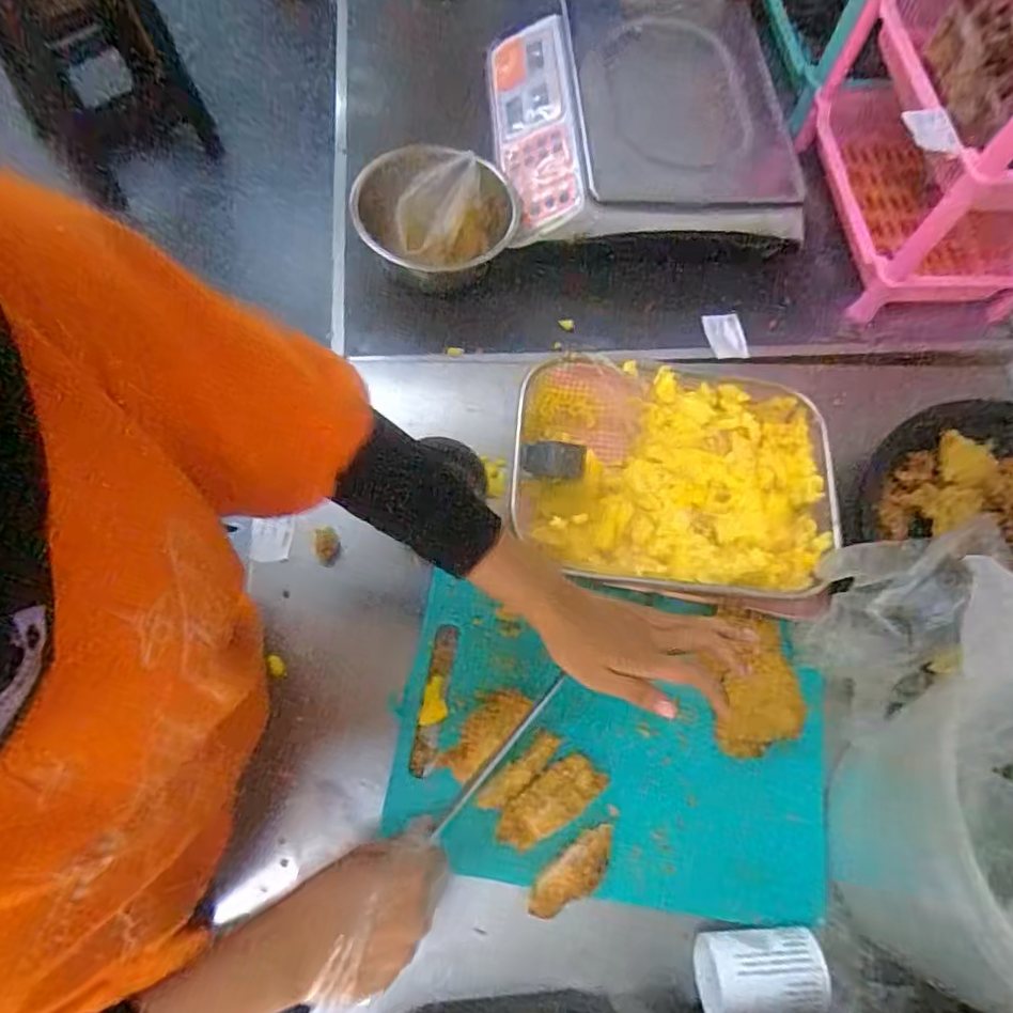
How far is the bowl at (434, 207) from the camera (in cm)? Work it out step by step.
Edges: (350, 216), (518, 216)
Physical span ~ 18.2 cm
Apparent span = 518 - 350 = 168 px
Focal length ~ 660 px
Distance = focal length * physical span / apparent span = 660 * 18.2 / 168 = 71.5 cm
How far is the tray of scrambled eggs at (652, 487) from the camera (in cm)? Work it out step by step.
Edges: (513, 454), (837, 510)
Physical span ~ 29.9 cm
Apparent span = sqrt((837 - 513)**2 + (510 - 454)**2) = 329 px
Distance = focal length * physical span / apparent span = 660 * 29.9 / 329 = 60.0 cm
